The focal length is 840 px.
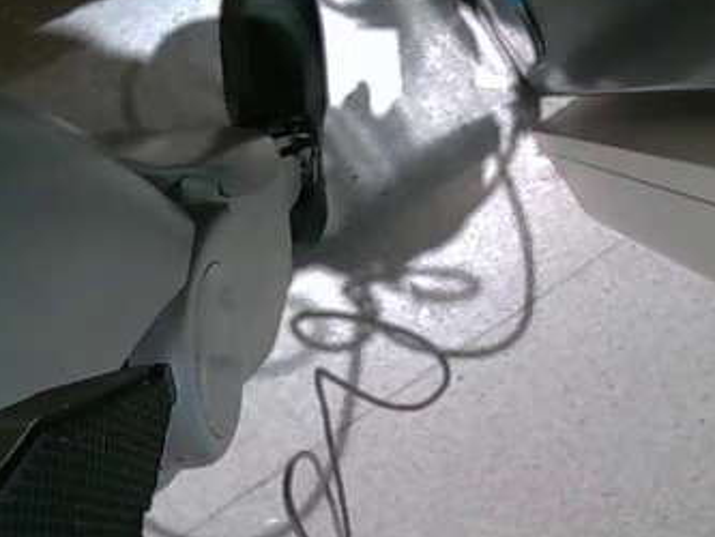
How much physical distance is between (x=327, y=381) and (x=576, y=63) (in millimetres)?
302

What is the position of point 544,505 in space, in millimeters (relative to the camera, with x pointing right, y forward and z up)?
(148, 648, -189)

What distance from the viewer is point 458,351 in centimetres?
61.9

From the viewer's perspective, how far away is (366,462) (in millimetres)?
632

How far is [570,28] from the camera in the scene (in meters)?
0.409

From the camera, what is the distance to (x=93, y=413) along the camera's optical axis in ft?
0.287

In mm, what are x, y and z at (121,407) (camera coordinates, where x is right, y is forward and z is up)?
(-25, 93, -15)

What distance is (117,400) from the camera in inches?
3.64

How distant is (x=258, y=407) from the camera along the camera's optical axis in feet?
2.022

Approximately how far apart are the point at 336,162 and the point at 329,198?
0.026m

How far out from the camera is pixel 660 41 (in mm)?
314

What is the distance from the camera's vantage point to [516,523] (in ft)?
2.123

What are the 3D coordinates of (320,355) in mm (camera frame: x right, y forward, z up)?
(-26, 620, -64)

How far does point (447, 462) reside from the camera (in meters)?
0.635
